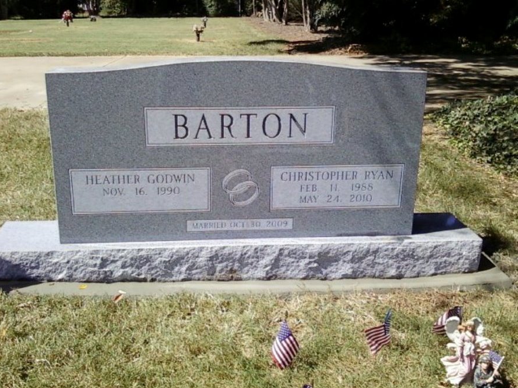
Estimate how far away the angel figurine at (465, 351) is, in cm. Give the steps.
Endpoints: (458, 316), (458, 386)
Actual size: about 33.0 cm
Apparent size = 386 - 316 = 70 px
Focal length: about 570 px
Distance from the camera = focal length * actual size / apparent size = 570 * 33.0 / 70 = 268.7 cm
